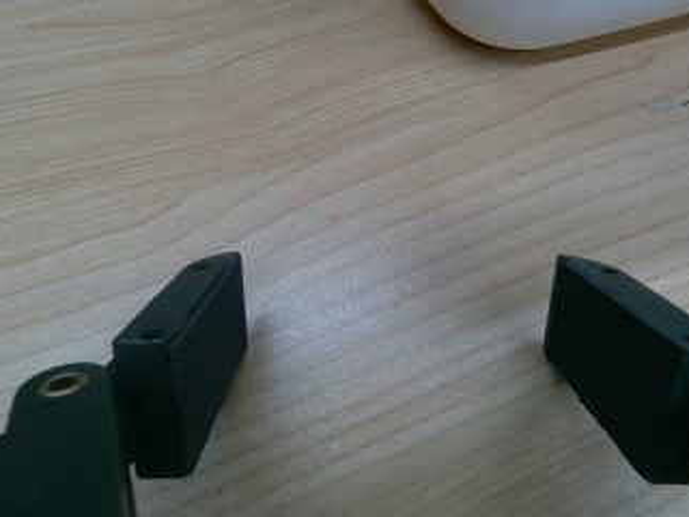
From where the camera stands, is the spot at (218,285) or the spot at (41,326) closer?
A: the spot at (41,326) B: the spot at (218,285)
B
Compute the norm of the vector from the spot at (593,31) to the spot at (472,246).
A: 13.2 centimeters B: 8.3 centimeters C: 21.1 centimeters
B
Estimate the true distance between the spot at (41,326) and the spot at (321,179).
A: 3.9 centimeters B: 15.6 centimeters C: 7.8 centimeters D: 2.0 centimeters
C
What's the depth of the spot at (321,179) in this frame?
A: 4.2 centimeters B: 7.4 centimeters C: 2.3 centimeters D: 13.1 centimeters
D
What is the Euclidean distance between the spot at (623,496) and the spot at (218,285)?
A: 9.0 centimeters B: 16.1 centimeters C: 28.9 centimeters D: 52.0 centimeters
A
Depth estimate for the spot at (362,317), please.
A: 11.2 centimeters B: 5.9 centimeters C: 39.7 centimeters D: 21.1 centimeters
A
Would you say the spot at (593,31) is behind the spot at (623,496), depth-wise, from the camera's view?
A: No B: Yes
B
Give the depth of the spot at (472,246) relative to the camera.
A: 20.2 centimeters B: 56.5 centimeters C: 12.0 centimeters D: 33.8 centimeters
C
